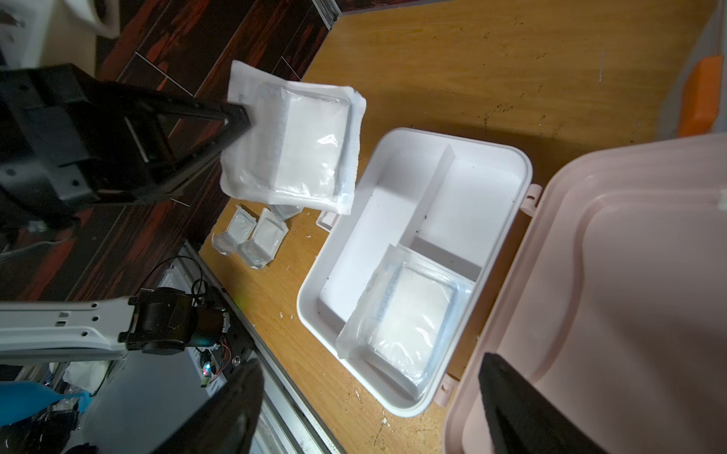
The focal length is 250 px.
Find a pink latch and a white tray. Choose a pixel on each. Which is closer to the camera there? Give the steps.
Pink latch: pixel (528, 205), depth ≈ 19.0 cm
White tray: pixel (440, 190), depth ≈ 24.9 cm
Depths: 19.0 < 24.9
Answer: pink latch
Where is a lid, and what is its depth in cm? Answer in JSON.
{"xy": [607, 324], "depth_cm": 14.5}
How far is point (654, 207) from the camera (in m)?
0.15
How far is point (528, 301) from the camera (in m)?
0.18
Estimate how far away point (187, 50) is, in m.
0.57
